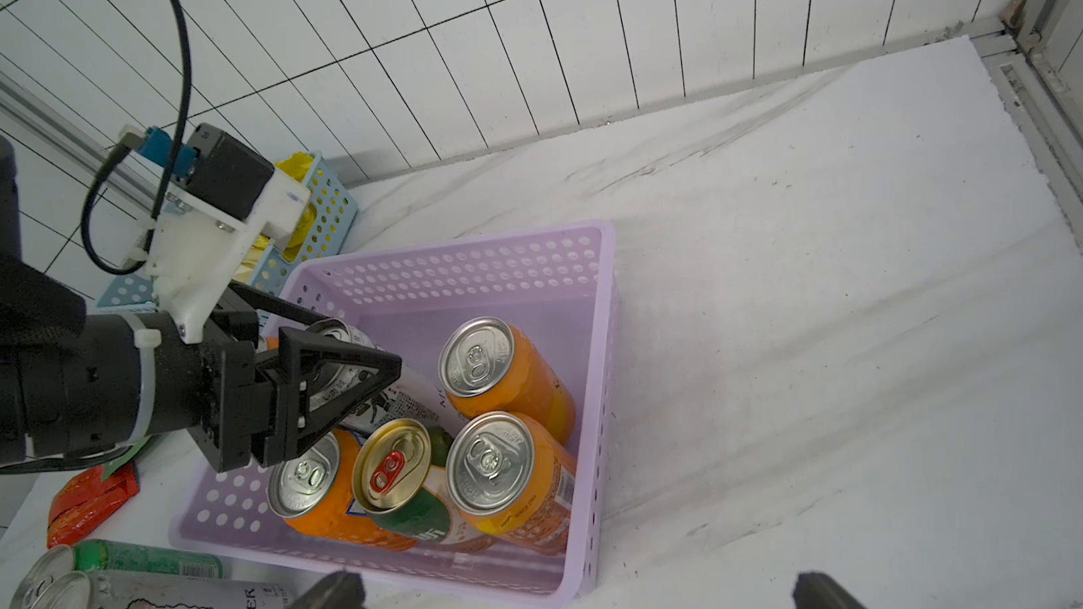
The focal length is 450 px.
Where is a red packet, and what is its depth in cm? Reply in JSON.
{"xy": [84, 503], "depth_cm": 50.5}
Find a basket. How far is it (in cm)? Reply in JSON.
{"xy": [535, 280], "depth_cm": 41.8}
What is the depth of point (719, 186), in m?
0.437
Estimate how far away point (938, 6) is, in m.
0.444
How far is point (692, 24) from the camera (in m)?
0.469
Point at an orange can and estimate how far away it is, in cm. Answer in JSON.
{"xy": [509, 465], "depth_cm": 24.3}
